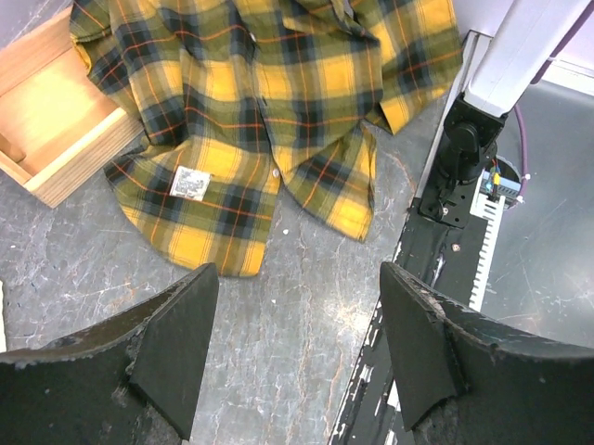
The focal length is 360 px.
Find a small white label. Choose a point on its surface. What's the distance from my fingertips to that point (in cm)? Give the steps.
Where the fingertips would meet: at (296, 268), depth ≈ 14.9 cm
Small white label: at (190, 183), depth ≈ 49.9 cm
Ahead = object depth - fingertip depth = 49.9 - 14.9 = 35.0 cm
Right of the fingertips ≈ -15.2 cm
Down from the fingertips ≈ -7.3 cm
Distance = sqrt(ahead^2 + right^2 + down^2) = sqrt(35.0^2 + (-15.2)^2 + (-7.3)^2) = 38.9 cm
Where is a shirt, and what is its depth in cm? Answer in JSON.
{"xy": [252, 93], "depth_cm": 50.4}
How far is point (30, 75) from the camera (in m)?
0.59
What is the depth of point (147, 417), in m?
0.08
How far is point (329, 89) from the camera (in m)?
0.51
